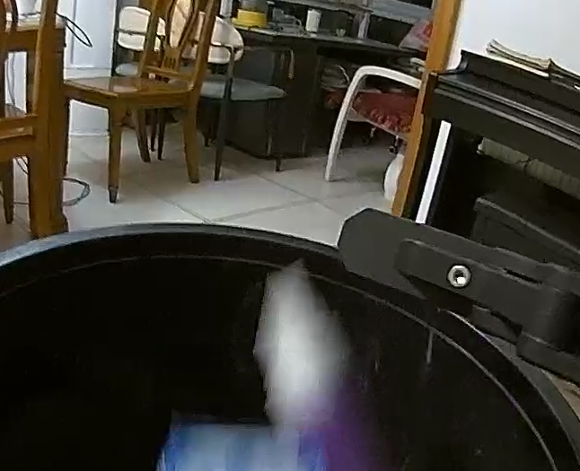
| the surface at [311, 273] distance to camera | 0.9 ft. |
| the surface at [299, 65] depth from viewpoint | 9.9 ft. |
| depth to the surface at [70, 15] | 9.8 ft. |
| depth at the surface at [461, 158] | 5.4 ft. |
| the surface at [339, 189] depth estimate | 9.5 ft. |
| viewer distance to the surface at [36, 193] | 5.5 ft. |
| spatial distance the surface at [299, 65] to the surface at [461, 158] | 5.2 ft. |
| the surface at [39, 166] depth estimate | 5.3 ft. |
